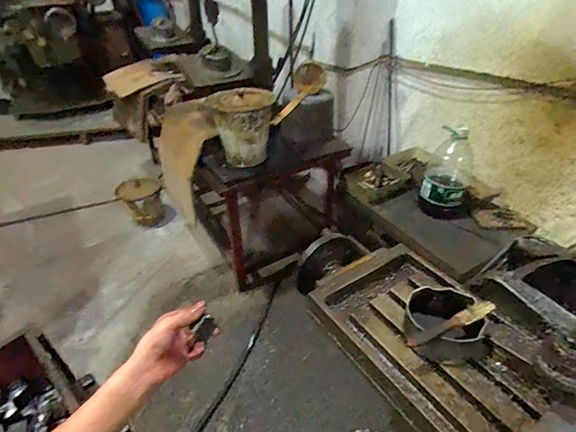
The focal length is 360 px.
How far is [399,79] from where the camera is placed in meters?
2.06

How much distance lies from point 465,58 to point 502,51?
183 mm

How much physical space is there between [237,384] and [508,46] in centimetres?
176.9

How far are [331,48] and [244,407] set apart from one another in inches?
88.78

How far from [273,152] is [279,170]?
0.11 meters

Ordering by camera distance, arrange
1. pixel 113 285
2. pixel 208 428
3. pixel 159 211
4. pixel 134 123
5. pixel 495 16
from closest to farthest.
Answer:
1. pixel 208 428
2. pixel 495 16
3. pixel 113 285
4. pixel 159 211
5. pixel 134 123

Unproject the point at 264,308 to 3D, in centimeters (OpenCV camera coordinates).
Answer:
(-11.0, 43.4, 169.7)

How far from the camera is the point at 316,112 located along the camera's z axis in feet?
5.27

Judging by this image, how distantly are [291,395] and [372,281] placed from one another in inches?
35.50

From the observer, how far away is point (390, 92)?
2.11 metres

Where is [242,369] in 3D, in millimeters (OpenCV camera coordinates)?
(-184, 623, 1469)

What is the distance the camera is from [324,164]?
1722mm

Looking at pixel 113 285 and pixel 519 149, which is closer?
pixel 519 149

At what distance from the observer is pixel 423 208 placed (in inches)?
61.46

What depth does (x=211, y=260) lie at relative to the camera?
6.498 feet

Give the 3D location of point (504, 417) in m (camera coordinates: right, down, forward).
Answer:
(0.287, 0.266, 0.479)

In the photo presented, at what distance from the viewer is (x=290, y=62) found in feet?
8.36

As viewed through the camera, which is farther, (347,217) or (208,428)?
(347,217)

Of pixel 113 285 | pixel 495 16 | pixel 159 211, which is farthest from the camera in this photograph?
pixel 159 211

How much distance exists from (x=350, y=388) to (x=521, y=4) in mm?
1634

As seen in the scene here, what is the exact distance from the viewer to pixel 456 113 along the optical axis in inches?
72.35

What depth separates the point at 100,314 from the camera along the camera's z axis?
168.5 cm
